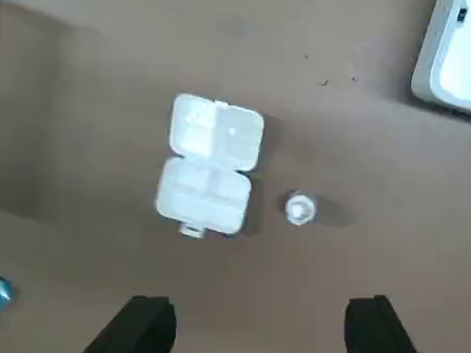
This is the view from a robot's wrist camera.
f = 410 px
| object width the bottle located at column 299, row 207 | 3.6 cm |
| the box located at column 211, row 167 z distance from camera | 50.0 cm |
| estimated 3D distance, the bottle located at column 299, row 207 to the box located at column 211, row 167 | 12.3 cm |
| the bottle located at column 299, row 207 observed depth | 46.2 cm |
